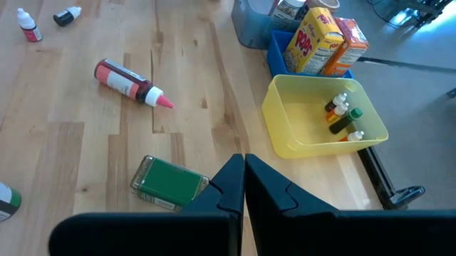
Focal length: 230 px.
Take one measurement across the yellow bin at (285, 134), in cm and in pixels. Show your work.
Actual size: about 19.0 cm
Edges: (264, 119), (374, 108)
Size in pixels = sqrt((374 - 264)^2 + (119 - 108)^2) = 111 px
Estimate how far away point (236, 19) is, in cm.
49.3
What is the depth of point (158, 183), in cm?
25.8
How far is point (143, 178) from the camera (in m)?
0.26
